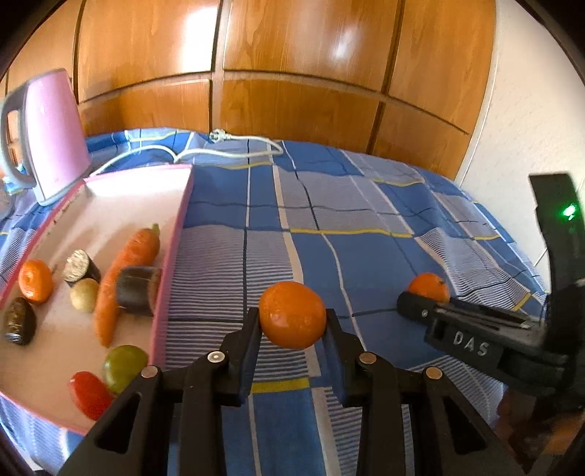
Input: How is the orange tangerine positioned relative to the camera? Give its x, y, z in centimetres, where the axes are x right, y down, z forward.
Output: (0.1, 2.6, 10.2)
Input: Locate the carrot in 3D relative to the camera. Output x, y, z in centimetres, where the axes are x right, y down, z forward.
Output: (-12.6, 2.5, 11.8)
